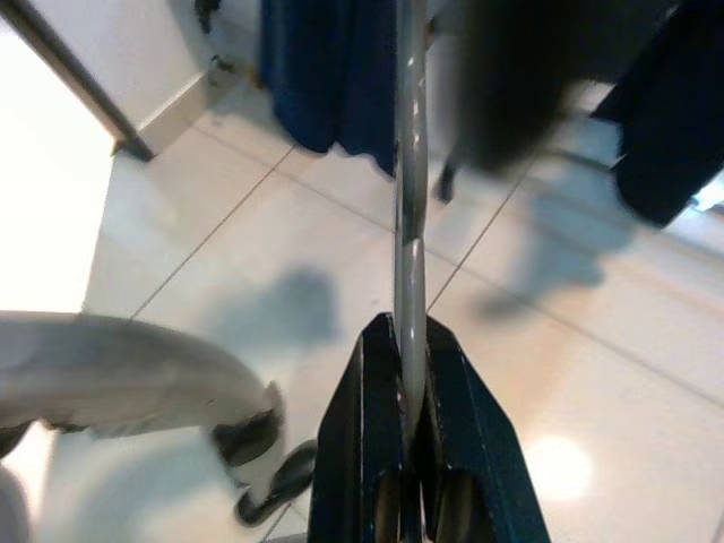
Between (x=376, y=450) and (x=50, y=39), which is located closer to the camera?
(x=376, y=450)

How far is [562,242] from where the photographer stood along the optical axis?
92.6 cm

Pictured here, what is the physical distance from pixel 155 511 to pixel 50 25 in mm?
934

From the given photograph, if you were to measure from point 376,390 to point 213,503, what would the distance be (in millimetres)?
875

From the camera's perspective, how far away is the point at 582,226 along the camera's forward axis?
0.932 m

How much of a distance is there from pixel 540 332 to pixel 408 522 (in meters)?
0.836

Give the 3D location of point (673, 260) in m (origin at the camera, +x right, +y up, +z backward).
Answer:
(0.579, 0.012, -0.856)

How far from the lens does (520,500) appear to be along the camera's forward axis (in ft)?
0.206

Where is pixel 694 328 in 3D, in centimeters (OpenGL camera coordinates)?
(58.0, -10.7, -80.5)

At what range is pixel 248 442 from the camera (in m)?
0.508

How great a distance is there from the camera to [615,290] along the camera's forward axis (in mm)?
849

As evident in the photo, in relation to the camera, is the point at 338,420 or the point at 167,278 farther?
the point at 167,278

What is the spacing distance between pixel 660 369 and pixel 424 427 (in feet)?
2.892

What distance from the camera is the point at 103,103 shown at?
1.064 meters

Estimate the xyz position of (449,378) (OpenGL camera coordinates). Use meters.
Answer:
(0.015, -0.019, -0.078)

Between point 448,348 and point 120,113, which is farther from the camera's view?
point 120,113

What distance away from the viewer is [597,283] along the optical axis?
86.1cm

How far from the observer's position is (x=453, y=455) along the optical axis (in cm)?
6.6

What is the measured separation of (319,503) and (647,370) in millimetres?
885

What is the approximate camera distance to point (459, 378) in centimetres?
7.9
